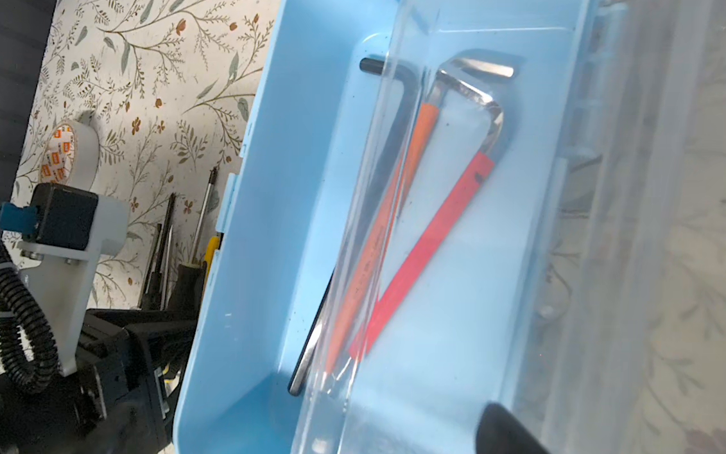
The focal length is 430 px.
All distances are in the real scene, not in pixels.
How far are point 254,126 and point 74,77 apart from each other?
1.414ft

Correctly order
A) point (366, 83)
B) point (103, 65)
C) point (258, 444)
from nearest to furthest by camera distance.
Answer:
1. point (258, 444)
2. point (366, 83)
3. point (103, 65)

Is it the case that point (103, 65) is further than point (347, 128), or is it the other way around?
point (103, 65)

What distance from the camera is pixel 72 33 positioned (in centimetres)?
51.8

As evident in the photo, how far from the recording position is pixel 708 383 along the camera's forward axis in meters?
0.190

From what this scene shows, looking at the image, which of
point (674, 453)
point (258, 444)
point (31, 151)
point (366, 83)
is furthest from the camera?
point (31, 151)

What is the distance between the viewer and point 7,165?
576mm

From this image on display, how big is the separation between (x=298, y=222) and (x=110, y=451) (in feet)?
0.650

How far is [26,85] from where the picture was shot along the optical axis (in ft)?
1.917

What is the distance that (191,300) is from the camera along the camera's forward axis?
326mm

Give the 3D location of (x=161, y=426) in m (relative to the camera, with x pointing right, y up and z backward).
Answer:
(-0.114, -0.103, -0.241)

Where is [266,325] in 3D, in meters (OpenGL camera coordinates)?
(-0.062, -0.056, -0.270)

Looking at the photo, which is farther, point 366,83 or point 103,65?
point 103,65

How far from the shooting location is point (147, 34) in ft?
1.395

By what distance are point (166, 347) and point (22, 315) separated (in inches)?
3.06

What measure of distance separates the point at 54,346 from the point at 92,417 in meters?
0.044

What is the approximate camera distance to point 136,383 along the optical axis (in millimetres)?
229

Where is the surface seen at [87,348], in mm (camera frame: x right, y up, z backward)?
(-148, -60, -222)

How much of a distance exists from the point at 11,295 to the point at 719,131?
320 millimetres

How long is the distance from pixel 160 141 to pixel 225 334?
23.0cm

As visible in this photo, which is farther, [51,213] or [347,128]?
[347,128]

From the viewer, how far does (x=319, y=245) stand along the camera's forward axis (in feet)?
0.915

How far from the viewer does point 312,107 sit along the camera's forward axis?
0.261m
